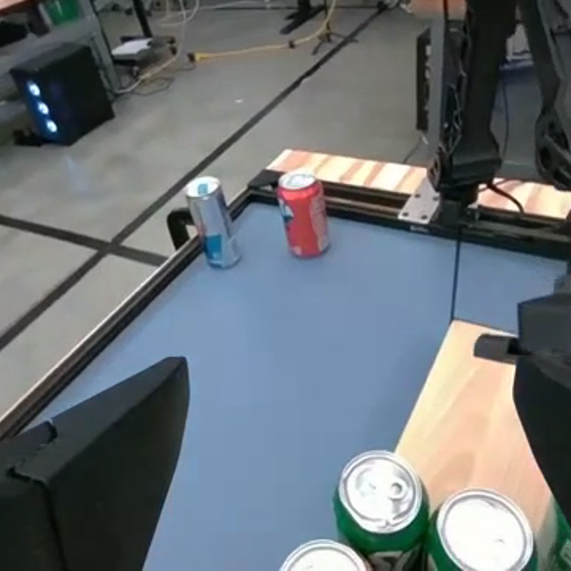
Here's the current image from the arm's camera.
Question: With scissors working up from the picture's bottom, which of the slim blue can at column 206, row 197 or the green can at column 383, row 505 do they reach first?
Answer: the green can

Question: Knock the slim blue can at column 206, row 197 into the red can at column 302, row 191: which way does the red can at column 302, row 191 go on camera, left or right?
Answer: right

Question: If something moved straight from the lens to each object at the same pace, which trip, to the green can at column 383, row 505 or the slim blue can at column 206, row 197, would be quicker?
Answer: the green can

Question: If the red can at column 302, row 191 were moved halfway toward the slim blue can at column 206, row 197, would it then be left of the slim blue can at column 206, row 197 in the camera's view?
Answer: no

Question: Rotating the picture 90 degrees counterclockwise, which would sit farther left, the green can at column 383, row 505 or the slim blue can at column 206, row 197?
Answer: the slim blue can

